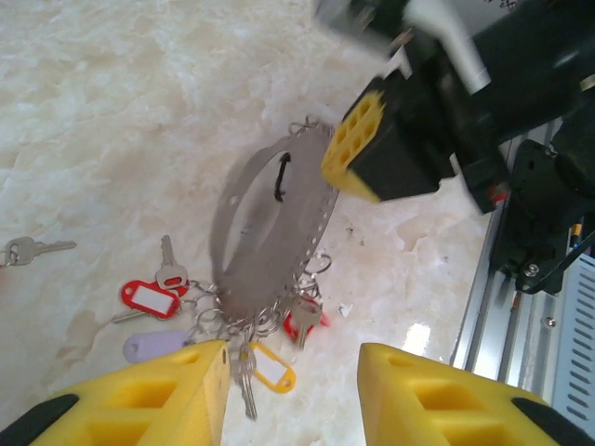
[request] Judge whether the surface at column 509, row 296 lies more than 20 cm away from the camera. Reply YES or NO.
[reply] YES
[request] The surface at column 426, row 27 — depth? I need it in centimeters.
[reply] 15
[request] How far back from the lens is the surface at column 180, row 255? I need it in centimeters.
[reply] 33
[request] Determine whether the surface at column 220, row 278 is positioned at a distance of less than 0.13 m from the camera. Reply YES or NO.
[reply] NO
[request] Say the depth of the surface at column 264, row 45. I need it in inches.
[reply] 19
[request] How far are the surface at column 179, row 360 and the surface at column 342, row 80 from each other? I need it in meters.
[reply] 0.46
